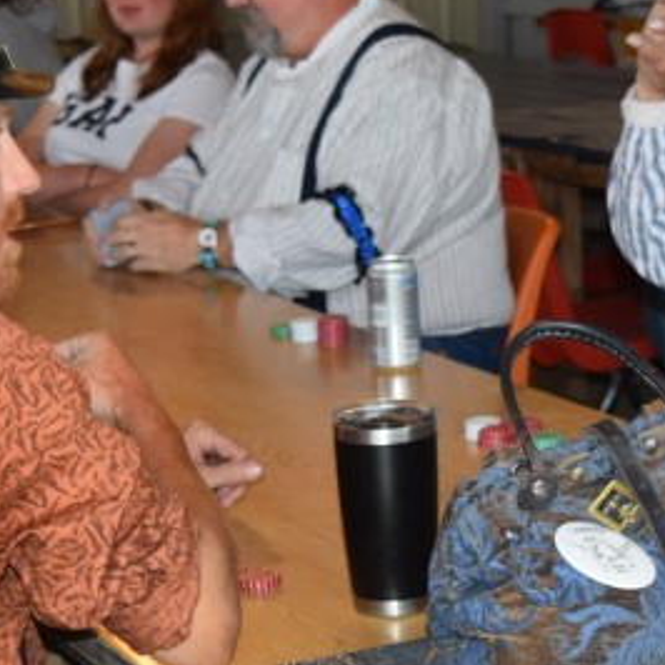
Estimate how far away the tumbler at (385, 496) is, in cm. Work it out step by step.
Edge pixels: (385, 400), (394, 618)
Actual size ≈ 18.8 cm
Size in the image = √((394 − 385)² + (618 − 400)²) = 218 px
Focal length ≈ 2540 px
Depth = focal length × actual size ÷ size in the image = 2540 × 18.8 ÷ 218 = 219.0 cm
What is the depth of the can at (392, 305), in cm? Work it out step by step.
Edge pixels: (389, 253), (399, 370)
Actual size ≈ 14.2 cm
Size in the image = √((399 − 389)² + (370 − 253)²) = 117 px
Depth = focal length × actual size ÷ size in the image = 2540 × 14.2 ÷ 117 = 308.3 cm
